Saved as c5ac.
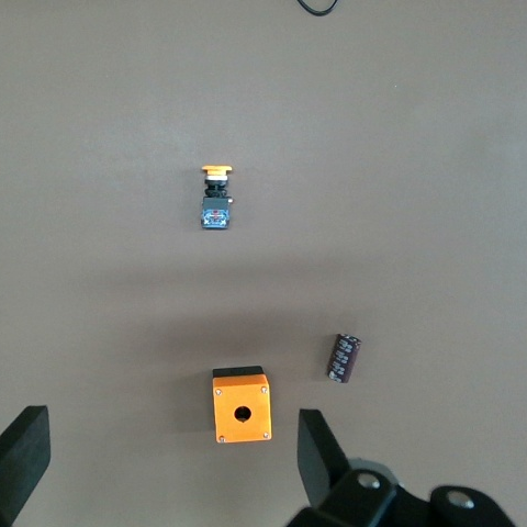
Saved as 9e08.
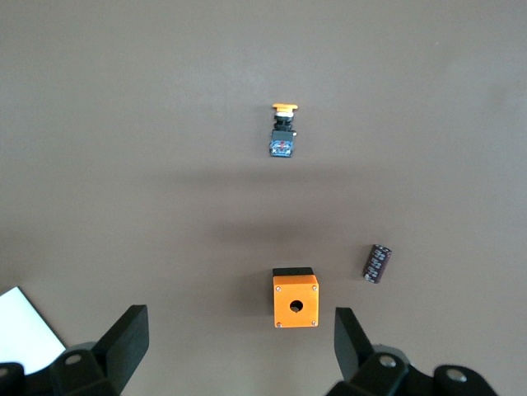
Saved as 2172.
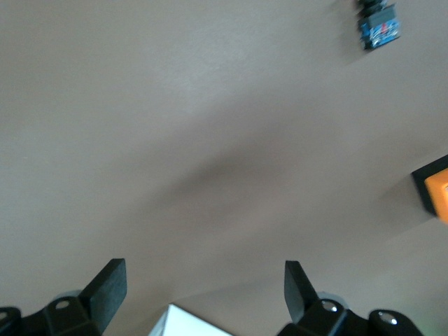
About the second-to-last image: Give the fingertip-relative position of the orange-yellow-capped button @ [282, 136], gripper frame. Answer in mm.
right by 39 mm, up by 117 mm and forward by 341 mm
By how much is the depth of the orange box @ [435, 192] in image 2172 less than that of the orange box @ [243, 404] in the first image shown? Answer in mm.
162 mm
